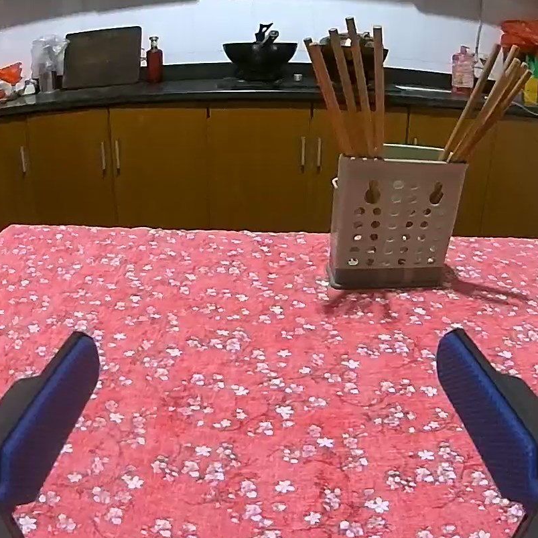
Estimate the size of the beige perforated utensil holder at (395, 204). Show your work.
Physical span ≈ 15.3 cm
Edge pixels: (392, 286), (402, 145)
Apparent span = √((402 − 392)² + (286 − 145)²) = 141 px
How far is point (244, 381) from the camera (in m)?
0.30
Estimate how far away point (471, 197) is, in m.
1.60
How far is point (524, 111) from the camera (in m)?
1.48
